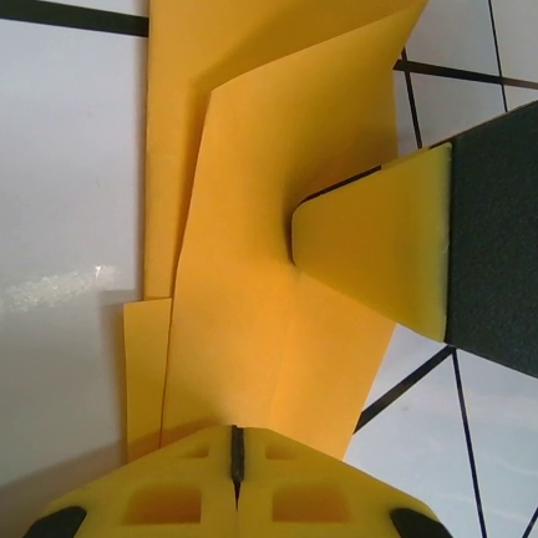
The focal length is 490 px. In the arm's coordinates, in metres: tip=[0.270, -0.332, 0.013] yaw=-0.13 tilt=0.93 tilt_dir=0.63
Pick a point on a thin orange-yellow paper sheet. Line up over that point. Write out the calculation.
Thin orange-yellow paper sheet: at (270, 102)
Going straight down, the gripper lands at: (212, 446)
Error right in the picture ≈ 0.009 m
Error up in the picture ≈ 0.073 m
Picture right, in the arm's axes = (cos(yaw), sin(yaw)) = (cos(-0.13), sin(-0.13)) = (0.992, -0.130)
Picture up, in the arm's axes = (-sin(yaw), cos(yaw)) = (0.130, 0.992)
Move = error right × picture right + error up × picture up = 0.009 × (0.992, -0.130) + 0.073 × (0.130, 0.992) = (0.018, 0.071) m
Target = tip + move = (0.270, -0.332) + (0.018, 0.071) = (0.288, -0.261) m
Length of the move = √(0.018² + 0.071²) = 0.073 m
Lined up before moving (within 0.02 m)? 0.073 ≥ 0.02, so no
